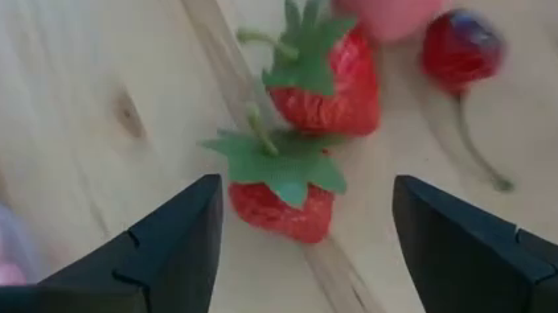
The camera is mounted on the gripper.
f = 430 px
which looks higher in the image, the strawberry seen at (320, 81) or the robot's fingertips the strawberry seen at (320, 81)
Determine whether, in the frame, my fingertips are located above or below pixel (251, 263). above
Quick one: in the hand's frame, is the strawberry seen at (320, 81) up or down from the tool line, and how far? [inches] up by 1.0
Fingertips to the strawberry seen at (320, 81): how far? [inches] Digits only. 1.1
